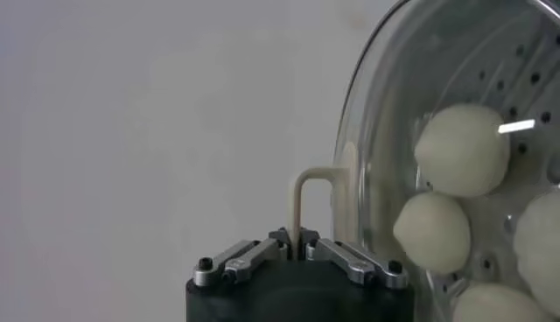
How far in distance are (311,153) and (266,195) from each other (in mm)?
108

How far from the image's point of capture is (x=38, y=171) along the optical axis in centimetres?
50.7

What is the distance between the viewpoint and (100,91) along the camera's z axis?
1.686ft

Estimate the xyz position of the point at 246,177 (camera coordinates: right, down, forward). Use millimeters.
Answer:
(-62, 26, 510)

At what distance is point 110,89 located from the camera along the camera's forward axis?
514 millimetres

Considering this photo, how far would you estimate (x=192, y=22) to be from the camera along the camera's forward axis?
0.52m

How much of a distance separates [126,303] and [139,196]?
0.19 metres

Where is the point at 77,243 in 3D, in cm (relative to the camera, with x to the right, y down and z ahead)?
(-36.2, 14.4, 50.5)

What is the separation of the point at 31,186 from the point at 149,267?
0.26 metres

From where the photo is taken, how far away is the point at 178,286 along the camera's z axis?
0.50 metres

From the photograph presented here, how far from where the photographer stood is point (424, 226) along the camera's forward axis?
233mm

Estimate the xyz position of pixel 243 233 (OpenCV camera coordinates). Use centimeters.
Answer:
(-6.6, 12.5, 50.8)

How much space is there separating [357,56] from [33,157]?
0.61 meters

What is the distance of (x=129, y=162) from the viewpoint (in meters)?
0.51

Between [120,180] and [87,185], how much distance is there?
0.06 metres

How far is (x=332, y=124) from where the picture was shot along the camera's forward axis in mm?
514

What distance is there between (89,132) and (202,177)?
0.719 ft

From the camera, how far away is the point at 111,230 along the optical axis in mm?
506
